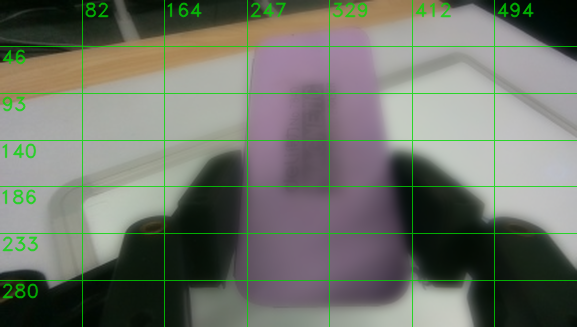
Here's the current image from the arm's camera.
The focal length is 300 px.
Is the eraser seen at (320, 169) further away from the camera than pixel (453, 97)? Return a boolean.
false
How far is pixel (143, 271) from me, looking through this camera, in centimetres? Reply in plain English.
Seen from the camera, pixel (143, 271) lies at a depth of 5.6 cm.
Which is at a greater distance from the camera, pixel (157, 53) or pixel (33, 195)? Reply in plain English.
Comparing pixel (33, 195) and pixel (157, 53), the more distant object is pixel (157, 53).
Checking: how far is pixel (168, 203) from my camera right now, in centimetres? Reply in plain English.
Relative to the camera, pixel (168, 203) sits at a depth of 19.6 cm.
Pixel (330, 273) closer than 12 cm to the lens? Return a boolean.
true
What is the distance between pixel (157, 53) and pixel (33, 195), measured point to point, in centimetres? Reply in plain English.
The distance separating pixel (157, 53) and pixel (33, 195) is roughly 21.0 cm.
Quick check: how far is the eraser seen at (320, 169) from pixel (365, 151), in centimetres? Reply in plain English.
The distance from the eraser seen at (320, 169) to pixel (365, 151) is 1.5 cm.
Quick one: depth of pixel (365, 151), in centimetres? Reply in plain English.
Pixel (365, 151) appears at a camera distance of 9.2 cm.
